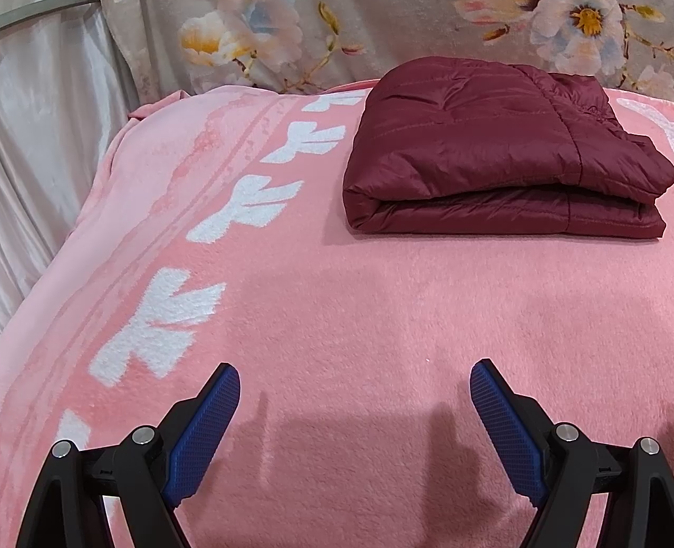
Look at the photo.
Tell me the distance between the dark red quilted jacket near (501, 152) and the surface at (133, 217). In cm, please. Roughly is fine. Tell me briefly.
Roughly 41 centimetres in a straight line.

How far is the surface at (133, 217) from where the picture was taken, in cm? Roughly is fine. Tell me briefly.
36 centimetres.

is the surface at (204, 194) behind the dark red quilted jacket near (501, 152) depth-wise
Yes.

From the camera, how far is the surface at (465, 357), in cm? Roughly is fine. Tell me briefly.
14 centimetres from the camera.

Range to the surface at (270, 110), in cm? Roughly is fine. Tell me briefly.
Maybe 47 centimetres.

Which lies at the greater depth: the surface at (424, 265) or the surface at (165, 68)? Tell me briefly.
Farther: the surface at (165, 68)

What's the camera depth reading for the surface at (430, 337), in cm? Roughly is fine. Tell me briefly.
15 centimetres or so.

